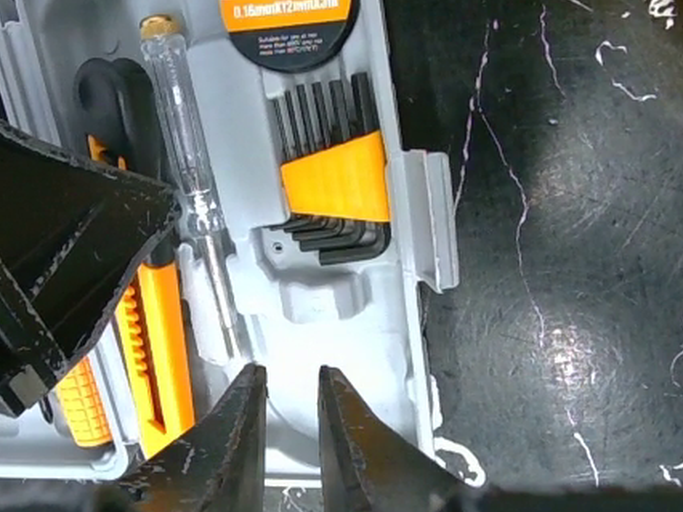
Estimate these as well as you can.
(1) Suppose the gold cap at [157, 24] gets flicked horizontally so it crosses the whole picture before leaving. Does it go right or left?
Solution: right
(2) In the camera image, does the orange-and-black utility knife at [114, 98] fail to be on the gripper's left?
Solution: no
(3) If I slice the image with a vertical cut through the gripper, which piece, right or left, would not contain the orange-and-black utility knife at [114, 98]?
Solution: right
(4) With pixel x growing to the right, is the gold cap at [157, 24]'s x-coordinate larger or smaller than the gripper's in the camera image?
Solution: smaller
